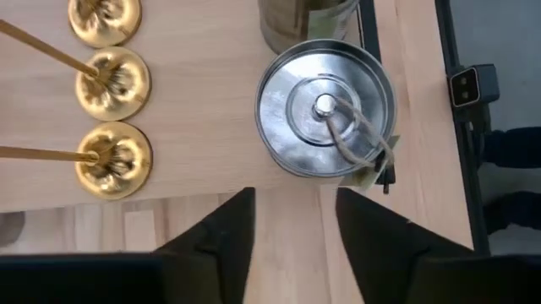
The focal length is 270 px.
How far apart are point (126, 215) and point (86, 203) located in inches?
6.13

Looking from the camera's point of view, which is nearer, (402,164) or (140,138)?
(140,138)

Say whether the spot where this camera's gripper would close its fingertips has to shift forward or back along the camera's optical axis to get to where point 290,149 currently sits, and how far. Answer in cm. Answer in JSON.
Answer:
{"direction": "forward", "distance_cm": 3.8}

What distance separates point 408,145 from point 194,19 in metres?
0.314

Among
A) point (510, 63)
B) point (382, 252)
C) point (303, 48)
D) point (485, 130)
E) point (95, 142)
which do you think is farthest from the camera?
point (510, 63)

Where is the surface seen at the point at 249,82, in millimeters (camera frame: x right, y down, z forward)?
(-20, -64, 242)

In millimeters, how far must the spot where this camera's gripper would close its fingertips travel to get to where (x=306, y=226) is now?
280

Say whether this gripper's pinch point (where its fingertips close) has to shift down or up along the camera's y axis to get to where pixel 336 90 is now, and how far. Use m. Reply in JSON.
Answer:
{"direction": "up", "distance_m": 0.054}

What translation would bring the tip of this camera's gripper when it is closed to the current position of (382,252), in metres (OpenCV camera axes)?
(0.018, 0.006, -0.039)

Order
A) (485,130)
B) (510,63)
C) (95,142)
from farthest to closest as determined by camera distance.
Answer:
1. (510,63)
2. (485,130)
3. (95,142)

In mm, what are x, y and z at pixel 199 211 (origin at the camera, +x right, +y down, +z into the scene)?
(-101, 79, 380)

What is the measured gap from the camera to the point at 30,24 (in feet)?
0.824

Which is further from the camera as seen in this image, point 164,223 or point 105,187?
point 164,223

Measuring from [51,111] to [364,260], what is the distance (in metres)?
0.288

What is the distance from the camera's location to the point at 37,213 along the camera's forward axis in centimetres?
38.5

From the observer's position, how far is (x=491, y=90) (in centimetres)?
33.1

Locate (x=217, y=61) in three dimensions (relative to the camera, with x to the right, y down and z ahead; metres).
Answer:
(-0.049, -0.084, 0.244)

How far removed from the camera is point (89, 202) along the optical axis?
23.8cm

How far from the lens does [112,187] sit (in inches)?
8.99

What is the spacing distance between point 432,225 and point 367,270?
356 millimetres

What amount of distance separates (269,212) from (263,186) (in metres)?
0.152

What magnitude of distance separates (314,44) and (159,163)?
0.543ft

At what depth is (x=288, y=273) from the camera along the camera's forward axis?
1.218 feet

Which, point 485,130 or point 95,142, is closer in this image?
point 95,142

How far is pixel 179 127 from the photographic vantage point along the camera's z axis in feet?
0.789

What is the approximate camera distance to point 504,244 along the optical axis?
1.181m

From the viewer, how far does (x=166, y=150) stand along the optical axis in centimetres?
23.9
